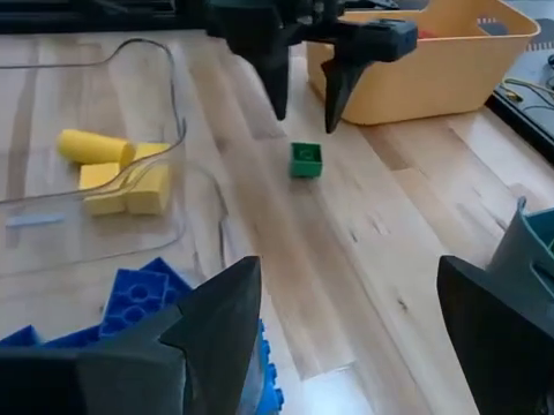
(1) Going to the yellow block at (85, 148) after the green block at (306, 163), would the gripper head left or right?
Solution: Left
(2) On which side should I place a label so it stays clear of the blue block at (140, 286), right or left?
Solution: Right
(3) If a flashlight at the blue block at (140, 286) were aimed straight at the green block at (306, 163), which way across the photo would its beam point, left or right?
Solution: Right
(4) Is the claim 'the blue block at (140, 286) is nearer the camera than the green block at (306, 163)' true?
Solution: Yes
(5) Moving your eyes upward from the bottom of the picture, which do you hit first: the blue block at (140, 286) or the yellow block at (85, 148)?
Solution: The blue block
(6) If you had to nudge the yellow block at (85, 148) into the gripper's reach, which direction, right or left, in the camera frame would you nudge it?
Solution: Right
